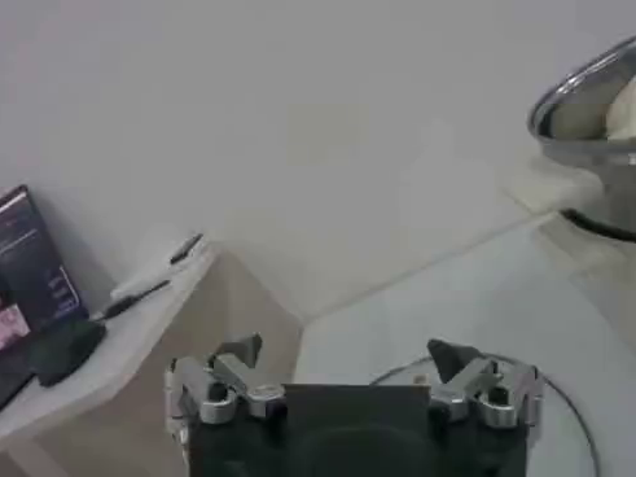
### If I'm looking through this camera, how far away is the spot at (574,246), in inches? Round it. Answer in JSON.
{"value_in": 13}

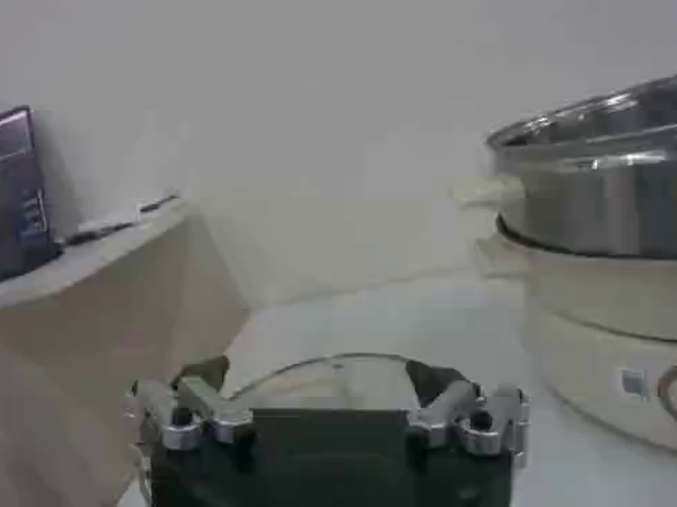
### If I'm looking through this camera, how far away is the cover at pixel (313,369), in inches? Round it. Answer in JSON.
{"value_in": 21}

